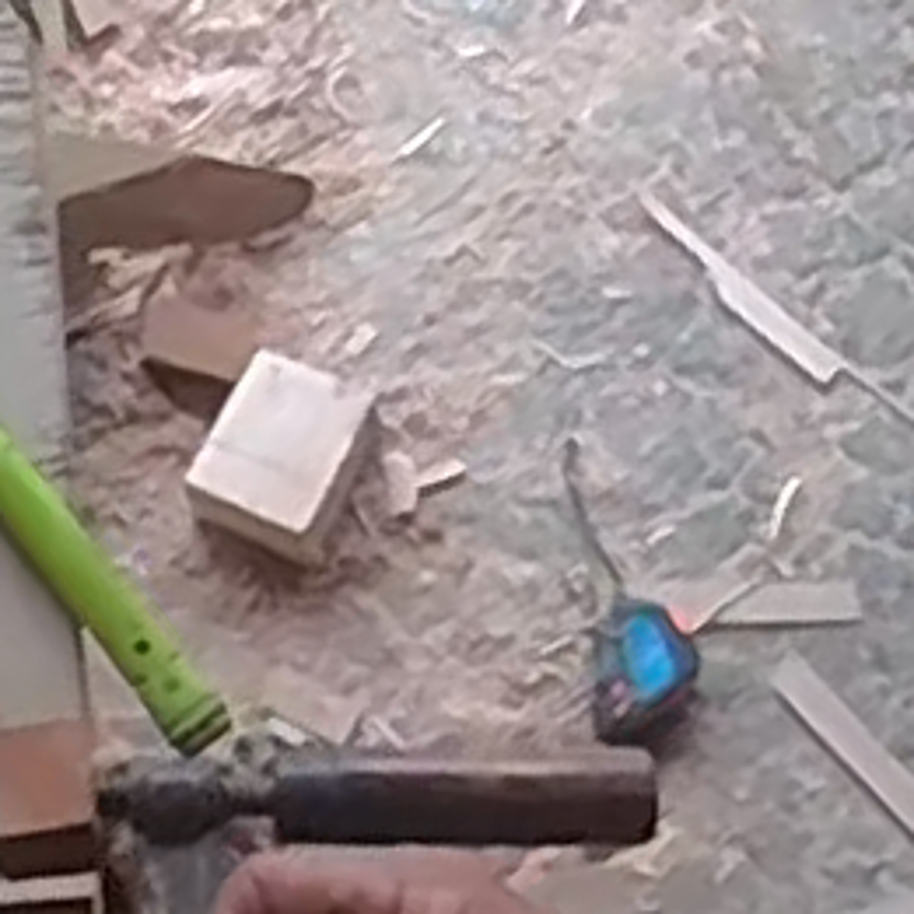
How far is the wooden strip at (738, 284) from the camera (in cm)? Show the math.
Edges: (639, 204), (837, 375)
Physical size ~ 19.9 cm
Apparent size = sqrt((837 - 639)**2 + (375 - 204)**2) = 262 px
Focal length ~ 2030 px
Depth = focal length * physical size / apparent size = 2030 * 19.9 / 262 = 154.2 cm
